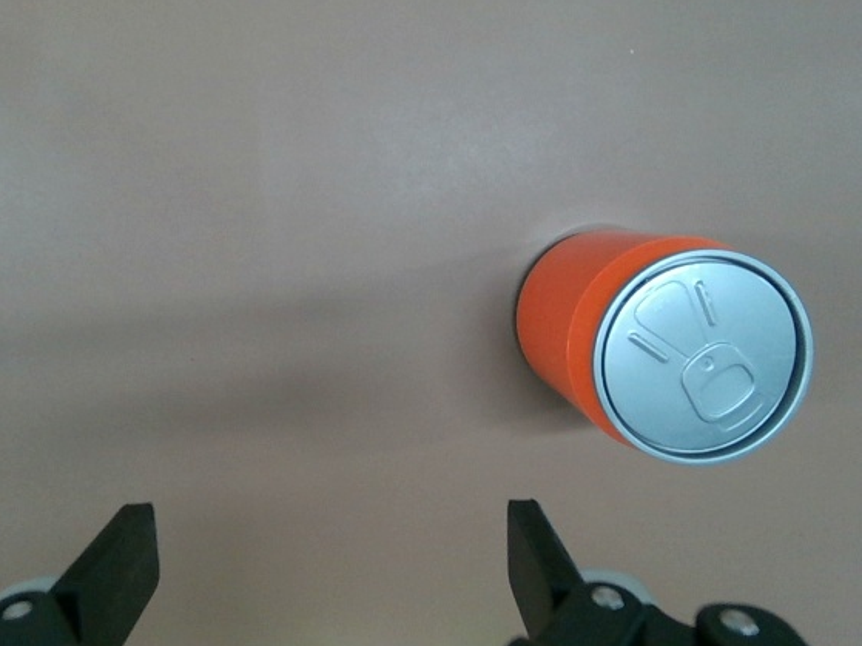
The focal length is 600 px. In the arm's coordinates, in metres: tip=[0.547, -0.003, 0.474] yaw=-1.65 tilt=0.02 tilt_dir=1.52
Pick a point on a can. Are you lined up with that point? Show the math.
Can: pixel (674, 339)
Spot straight below the gripper: (367, 295)
Offset right in the image ≈ 0.232 m
Offset up in the image ≈ -0.011 m
Image right, in the arm's axes = (cos(yaw), sin(yaw)) = (cos(-1.65), sin(-1.65)) = (-0.079, -0.997)
Image up, in the arm's axes = (-sin(yaw), cos(yaw)) = (0.997, -0.079)
Move = offset right · image right + offset up · image up = 0.232 · (-0.079, -0.997) + (-0.011) · (0.997, -0.079) = (-0.029, -0.230) m
New position = tip + move = (0.547, -0.003) + (-0.029, -0.230) = (0.518, -0.233) m
Distance to move = √((-0.029)² + (-0.230)²) = 0.232 m
Lined up (within 0.02 m)? 0.232 ≥ 0.02, so no
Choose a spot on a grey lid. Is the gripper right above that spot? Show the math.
Grey lid: pixel (705, 347)
Spot straight below the gripper: (367, 295)
Offset right in the image ≈ 0.255 m
Offset up in the image ≈ -0.017 m
Image right, in the arm's axes = (cos(yaw), sin(yaw)) = (cos(-1.65), sin(-1.65)) = (-0.079, -0.997)
Image up, in the arm's axes = (-sin(yaw), cos(yaw)) = (0.997, -0.079)
Move = offset right · image right + offset up · image up = 0.255 · (-0.079, -0.997) + (-0.017) · (0.997, -0.079) = (-0.037, -0.253) m
New position = tip + move = (0.547, -0.003) + (-0.037, -0.253) = (0.510, -0.256) m
Distance to move = √((-0.037)² + (-0.253)²) = 0.256 m
Lined up (within 0.02 m)? 0.256 ≥ 0.02, so no
